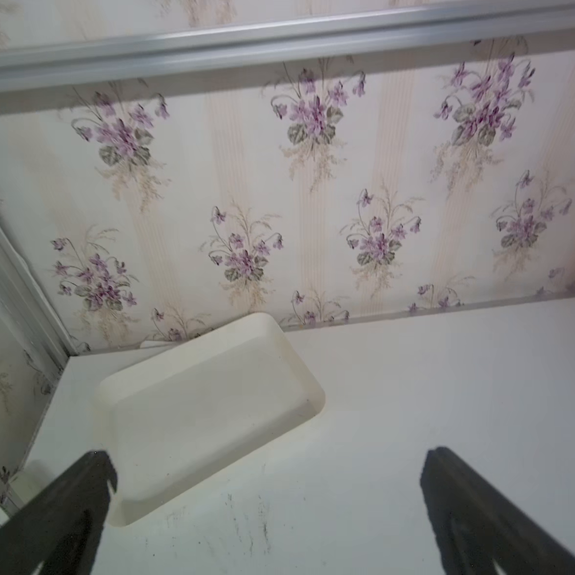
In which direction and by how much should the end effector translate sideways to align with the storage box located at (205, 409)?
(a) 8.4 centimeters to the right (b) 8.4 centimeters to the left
(b) 8.4 centimeters to the left
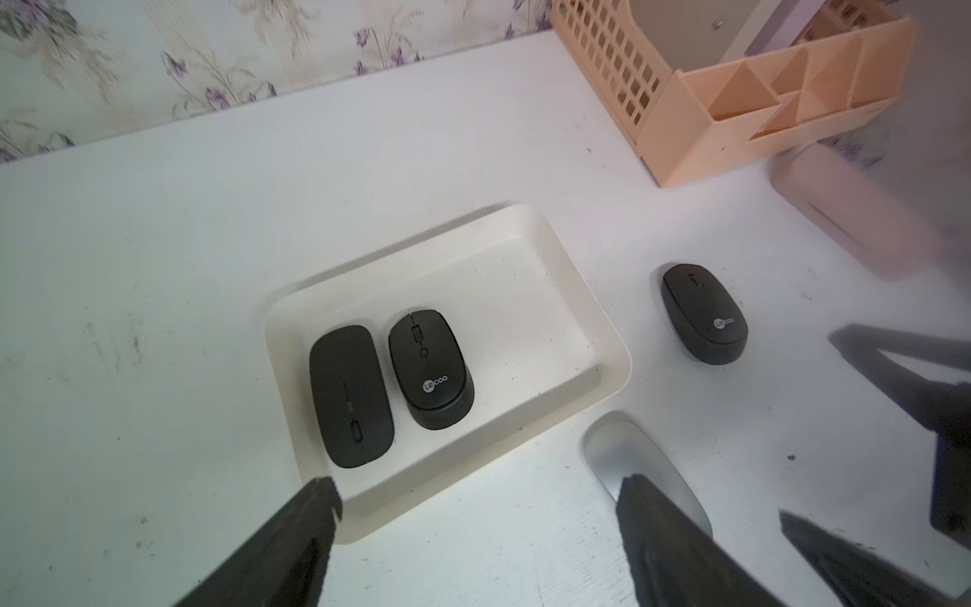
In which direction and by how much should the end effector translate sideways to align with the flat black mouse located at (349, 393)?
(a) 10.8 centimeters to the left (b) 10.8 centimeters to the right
(a) 10.8 centimeters to the left
